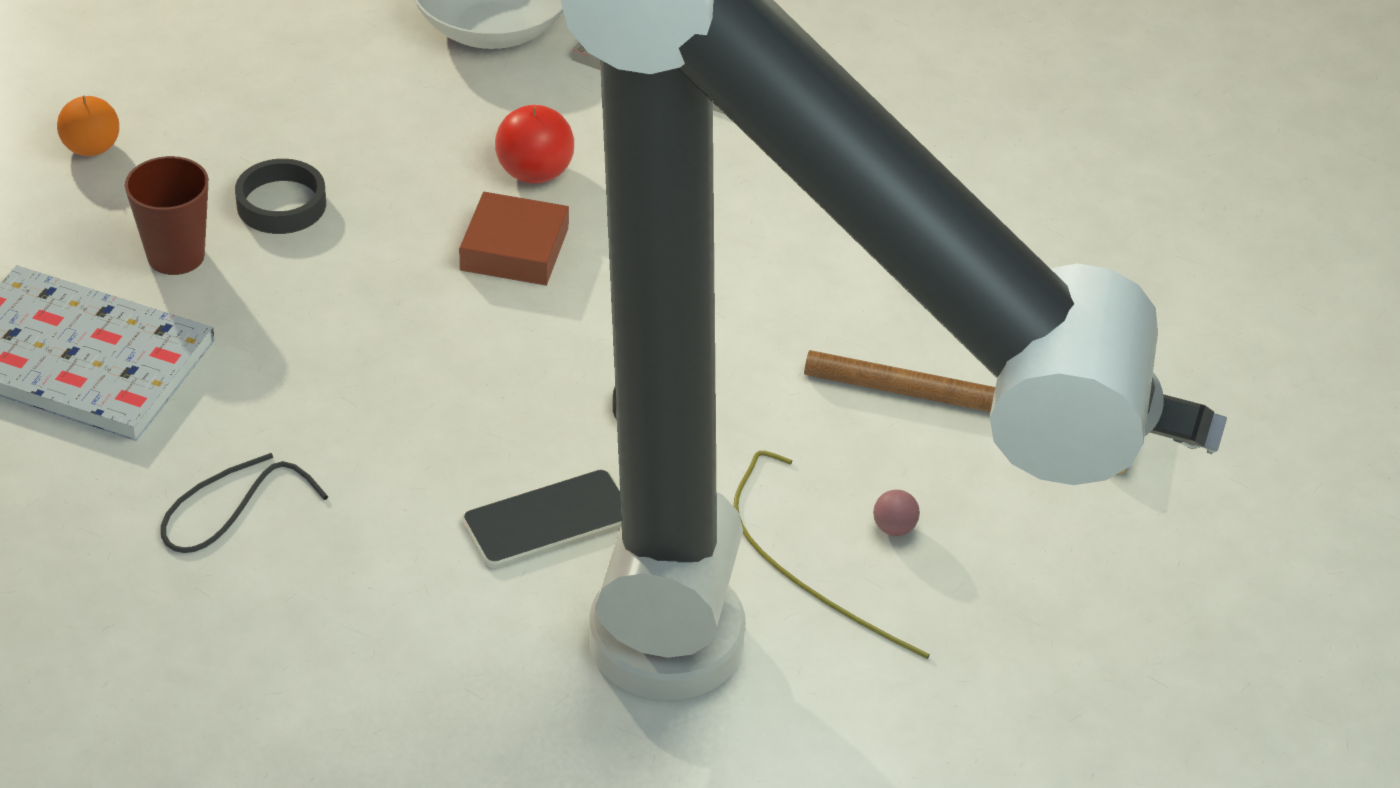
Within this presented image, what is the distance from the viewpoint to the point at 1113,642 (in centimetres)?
237.1

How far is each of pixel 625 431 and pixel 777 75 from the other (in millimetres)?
425

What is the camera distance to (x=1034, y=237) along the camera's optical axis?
2.759 meters

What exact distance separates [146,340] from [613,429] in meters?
0.460

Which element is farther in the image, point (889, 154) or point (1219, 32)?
point (1219, 32)

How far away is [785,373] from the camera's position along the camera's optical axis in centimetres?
259.8

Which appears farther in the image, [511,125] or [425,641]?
[511,125]

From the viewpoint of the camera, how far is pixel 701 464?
2.152 m

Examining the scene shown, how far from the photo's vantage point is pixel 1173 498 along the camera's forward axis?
8.204 feet

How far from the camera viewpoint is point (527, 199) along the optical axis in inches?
107.03

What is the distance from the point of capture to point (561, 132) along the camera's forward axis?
274.5 cm

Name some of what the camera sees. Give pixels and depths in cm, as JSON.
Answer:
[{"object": "cup", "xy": [170, 212], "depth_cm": 258.9}, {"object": "phone", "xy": [545, 518], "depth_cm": 243.7}]

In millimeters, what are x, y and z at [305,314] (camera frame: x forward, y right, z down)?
(2629, -390, -79)

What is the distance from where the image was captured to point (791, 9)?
3022 millimetres

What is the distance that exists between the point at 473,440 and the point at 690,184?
0.640 m

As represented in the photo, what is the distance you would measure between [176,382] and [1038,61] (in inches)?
41.04

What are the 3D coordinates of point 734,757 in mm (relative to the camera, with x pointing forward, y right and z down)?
(2261, 29, 309)

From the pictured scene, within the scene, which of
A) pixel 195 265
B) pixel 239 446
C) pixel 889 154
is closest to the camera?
pixel 889 154
